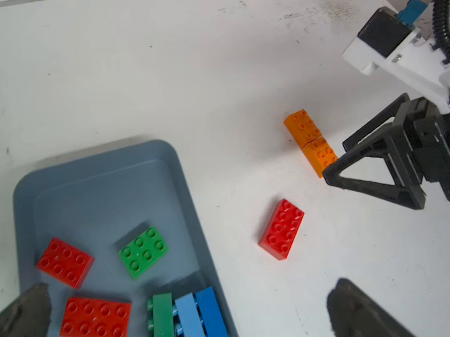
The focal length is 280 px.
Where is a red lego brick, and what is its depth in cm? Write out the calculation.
Location: (94, 319)
Opposite edges: (64, 316), (128, 323)
Apparent size = sqrt((128 - 64)^2 + (323 - 316)^2) = 64 px
Actual size ≈ 6.2 cm
Distance = focal length * actual size / apparent size = 280 * 6.2 / 64 = 27.1 cm
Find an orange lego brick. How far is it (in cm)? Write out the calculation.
Location: (299, 123)
Opposite edges: (293, 113), (310, 141)
Apparent size = sqrt((310 - 293)^2 + (141 - 113)^2) = 33 px
Actual size ≈ 4.7 cm
Distance = focal length * actual size / apparent size = 280 * 4.7 / 33 = 39.9 cm
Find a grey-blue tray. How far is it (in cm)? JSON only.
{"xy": [94, 200], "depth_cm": 34.9}
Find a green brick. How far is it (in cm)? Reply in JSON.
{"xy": [148, 247], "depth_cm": 31.3}
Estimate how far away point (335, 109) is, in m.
0.477
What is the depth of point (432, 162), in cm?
21.4
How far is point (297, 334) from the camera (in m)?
0.318
